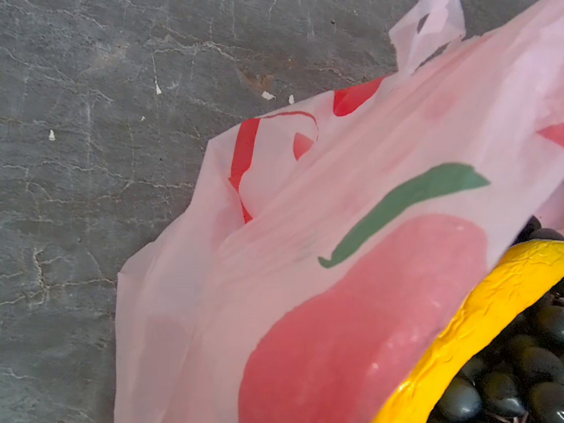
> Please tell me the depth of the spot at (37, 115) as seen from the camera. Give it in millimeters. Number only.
153
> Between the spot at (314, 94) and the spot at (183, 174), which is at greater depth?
spot at (314, 94)
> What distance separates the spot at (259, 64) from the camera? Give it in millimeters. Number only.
204
